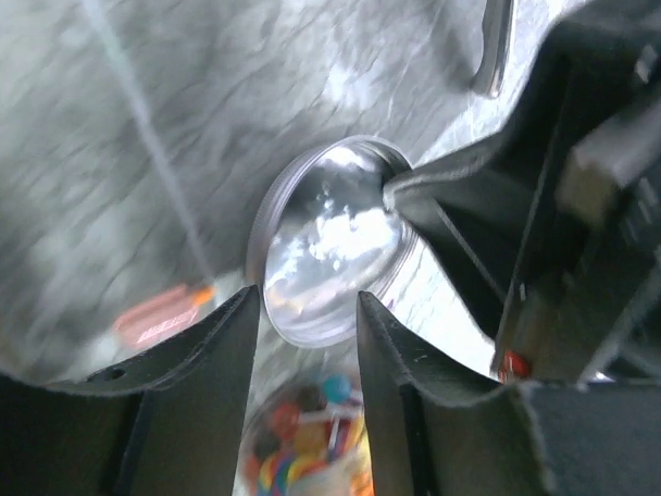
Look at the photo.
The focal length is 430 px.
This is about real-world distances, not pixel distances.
The spot at (x=44, y=224) lies at a distance from the spot at (x=10, y=366) of about 47mm.
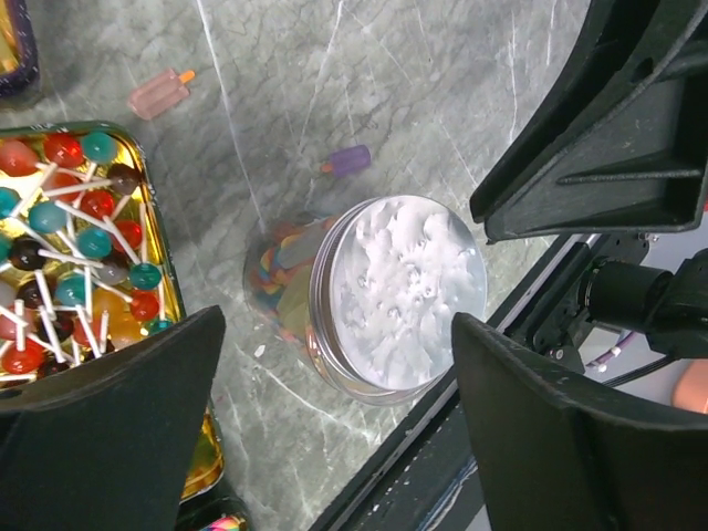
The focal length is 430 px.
The spot at (x=138, y=407) lies at a distance from the spot at (x=418, y=357) of about 117mm.
